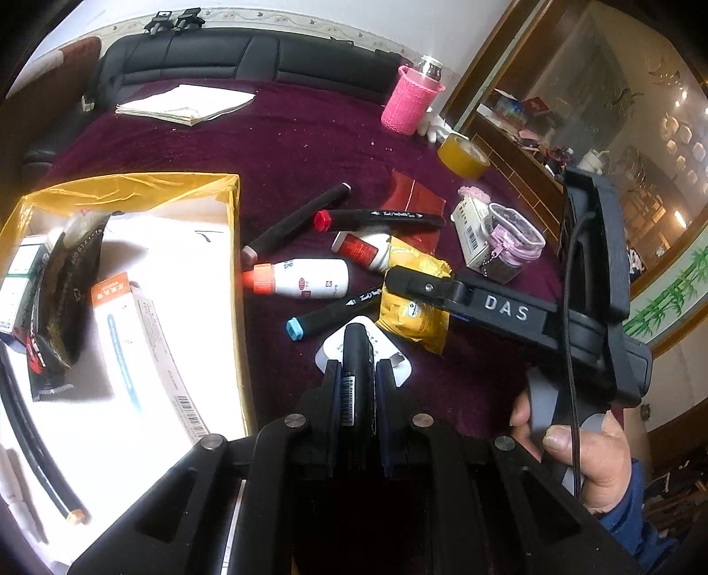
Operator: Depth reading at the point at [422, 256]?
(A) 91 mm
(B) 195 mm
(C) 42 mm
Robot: B
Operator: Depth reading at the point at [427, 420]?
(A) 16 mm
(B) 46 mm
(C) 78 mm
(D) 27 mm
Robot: C
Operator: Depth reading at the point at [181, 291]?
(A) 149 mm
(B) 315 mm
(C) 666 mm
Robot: A
